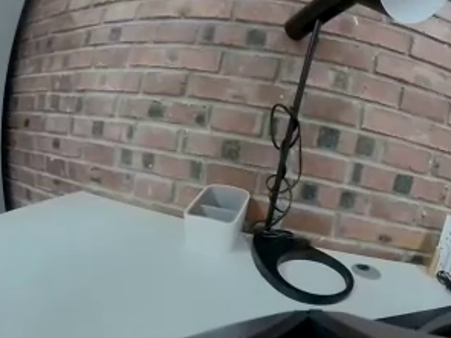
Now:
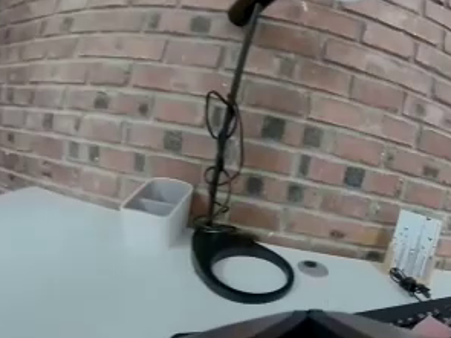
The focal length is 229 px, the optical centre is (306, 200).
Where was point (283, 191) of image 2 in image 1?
[336, 198]
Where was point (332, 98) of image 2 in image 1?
[383, 109]
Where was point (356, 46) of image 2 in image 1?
[405, 59]
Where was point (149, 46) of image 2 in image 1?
[204, 58]
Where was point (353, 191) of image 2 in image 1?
[402, 198]
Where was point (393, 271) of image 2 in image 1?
[440, 274]
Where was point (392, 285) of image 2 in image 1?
[440, 287]
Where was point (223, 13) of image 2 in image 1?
[279, 27]
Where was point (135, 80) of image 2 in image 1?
[191, 90]
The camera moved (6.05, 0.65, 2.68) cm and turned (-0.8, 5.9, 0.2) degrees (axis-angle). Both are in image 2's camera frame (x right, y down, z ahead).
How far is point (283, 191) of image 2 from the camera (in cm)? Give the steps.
In image 1: (336, 198)
Lens distortion: small
With the camera's turn undone = (336, 198) rotated by (0.8, -5.9, -0.2) degrees = (312, 195)
Disparity in x = 312 - 283 = 29 px
Pixels from centre = 312 - 306 = 6 px
Depth = (focal length · move right - pixels from centre · move ahead) / disparity = (229 · 6.05 - 6 · 2.68) / 29 = (1385.45 - 16.08) / 29 = 1369.37 / 29 = 47.2 cm
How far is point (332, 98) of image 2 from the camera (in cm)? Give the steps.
In image 1: (383, 109)
Lens distortion: too large to triangulate
Estimated depth ≈ 42.5 cm
